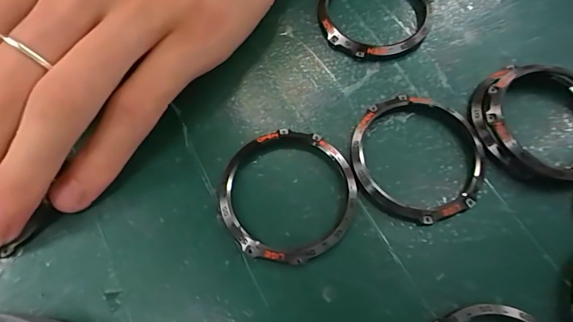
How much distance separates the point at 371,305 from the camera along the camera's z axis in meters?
0.124

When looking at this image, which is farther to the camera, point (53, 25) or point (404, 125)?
point (404, 125)

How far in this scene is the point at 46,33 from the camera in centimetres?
11.7

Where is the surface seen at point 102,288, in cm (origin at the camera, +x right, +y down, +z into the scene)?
(-6.0, 4.1, 12.7)

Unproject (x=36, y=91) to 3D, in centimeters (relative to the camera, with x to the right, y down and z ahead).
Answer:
(-7.4, -2.1, 11.6)

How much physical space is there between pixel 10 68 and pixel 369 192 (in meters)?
0.117

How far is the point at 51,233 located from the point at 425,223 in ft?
0.423

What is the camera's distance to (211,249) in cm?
13.1

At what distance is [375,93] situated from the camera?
15.1 cm

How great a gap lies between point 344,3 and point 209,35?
6.8 cm

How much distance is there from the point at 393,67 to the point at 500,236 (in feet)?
0.241

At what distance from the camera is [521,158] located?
135mm

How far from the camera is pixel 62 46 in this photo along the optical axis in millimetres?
119

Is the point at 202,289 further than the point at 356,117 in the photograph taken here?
No

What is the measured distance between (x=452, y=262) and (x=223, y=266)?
7.5cm

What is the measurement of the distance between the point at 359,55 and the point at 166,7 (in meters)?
0.075

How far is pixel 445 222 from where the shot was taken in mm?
134

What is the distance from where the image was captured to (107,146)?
12.8 cm

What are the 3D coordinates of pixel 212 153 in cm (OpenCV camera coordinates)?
(-2.7, -0.3, 14.3)

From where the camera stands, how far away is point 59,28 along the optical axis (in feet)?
0.388

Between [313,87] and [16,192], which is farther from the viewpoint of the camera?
[313,87]
